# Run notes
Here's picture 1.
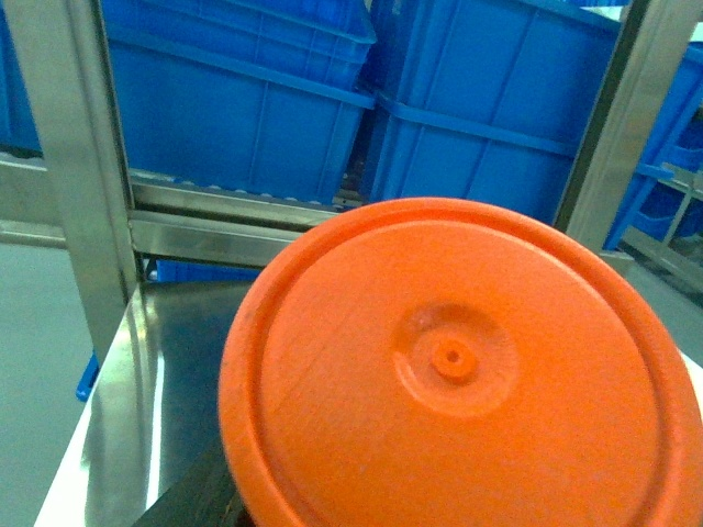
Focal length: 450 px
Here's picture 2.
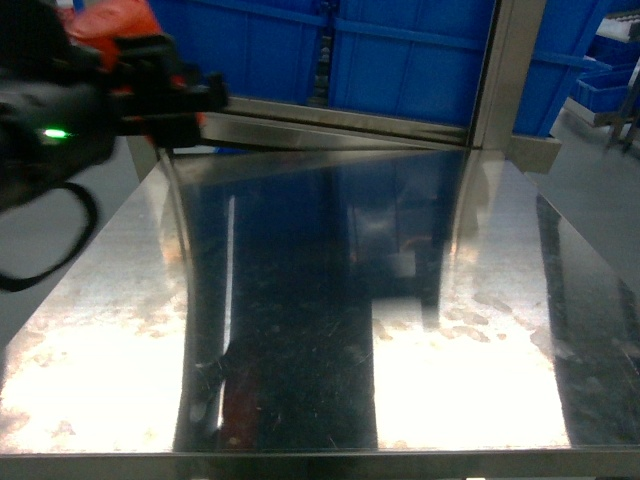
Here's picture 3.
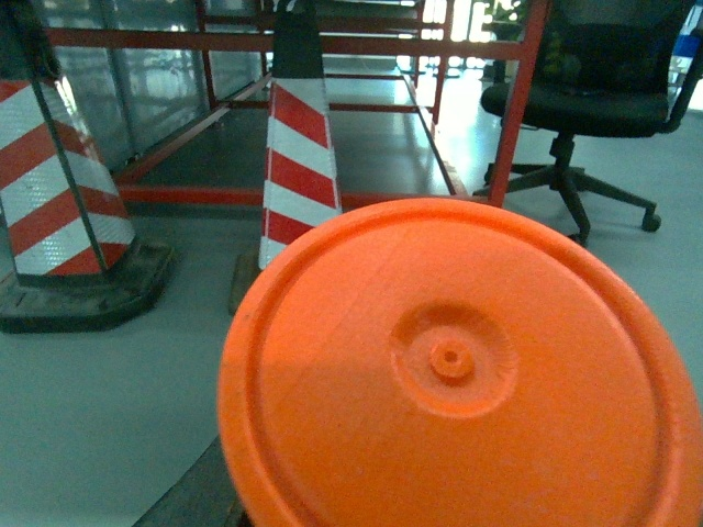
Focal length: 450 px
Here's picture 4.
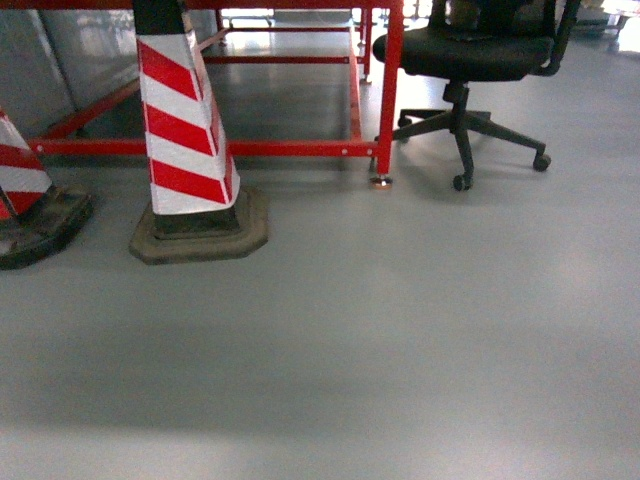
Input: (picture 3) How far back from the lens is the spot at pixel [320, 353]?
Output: Approximately 7.2 centimetres.
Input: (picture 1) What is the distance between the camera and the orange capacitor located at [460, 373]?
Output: 7.4 centimetres from the camera.
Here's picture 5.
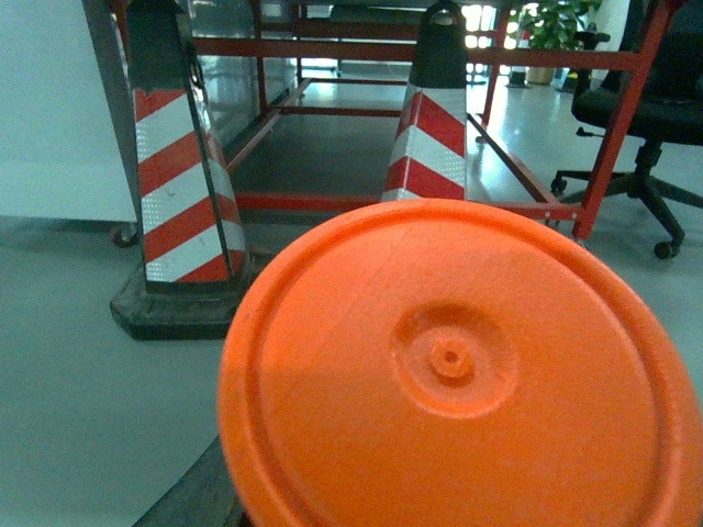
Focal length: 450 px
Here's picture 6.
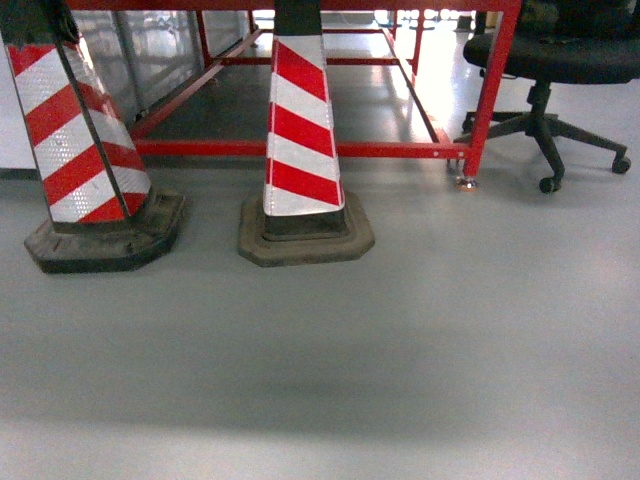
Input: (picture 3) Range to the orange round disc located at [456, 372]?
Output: Depth: 6.8 centimetres.
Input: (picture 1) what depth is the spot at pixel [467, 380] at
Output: It's 7.4 centimetres away.
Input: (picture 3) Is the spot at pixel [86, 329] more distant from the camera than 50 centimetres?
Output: yes
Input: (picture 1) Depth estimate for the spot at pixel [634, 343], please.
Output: It's roughly 6.9 centimetres from the lens.
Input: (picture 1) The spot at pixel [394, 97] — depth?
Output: It's about 58.6 centimetres away.
